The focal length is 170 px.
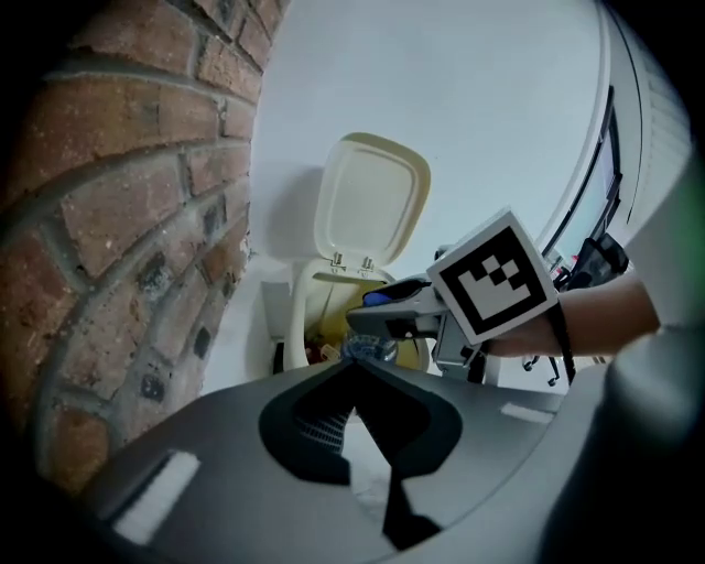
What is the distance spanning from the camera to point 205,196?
148mm

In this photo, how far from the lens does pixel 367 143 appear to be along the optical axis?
215 millimetres

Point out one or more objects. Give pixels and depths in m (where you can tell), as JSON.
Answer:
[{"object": "bottle", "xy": [366, 349]}, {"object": "bin", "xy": [303, 314], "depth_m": 0.230}]

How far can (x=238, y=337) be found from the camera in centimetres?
23.4

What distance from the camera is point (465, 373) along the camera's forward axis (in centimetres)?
13.0

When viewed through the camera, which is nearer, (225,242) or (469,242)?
(469,242)

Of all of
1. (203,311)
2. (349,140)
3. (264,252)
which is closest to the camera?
(203,311)

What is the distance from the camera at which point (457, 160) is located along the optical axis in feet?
0.955

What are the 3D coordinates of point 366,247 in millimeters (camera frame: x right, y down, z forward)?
(31, -69, 334)

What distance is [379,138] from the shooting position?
205 millimetres

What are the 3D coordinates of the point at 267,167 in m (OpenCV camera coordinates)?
(-0.159, -0.215, 0.260)

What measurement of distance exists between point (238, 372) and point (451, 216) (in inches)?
22.38

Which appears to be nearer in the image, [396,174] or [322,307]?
[396,174]

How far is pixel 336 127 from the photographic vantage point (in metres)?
0.234

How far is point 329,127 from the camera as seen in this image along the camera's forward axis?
9.16 inches

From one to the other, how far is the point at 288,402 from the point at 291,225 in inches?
14.00

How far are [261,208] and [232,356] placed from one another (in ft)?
0.942

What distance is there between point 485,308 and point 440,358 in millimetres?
75
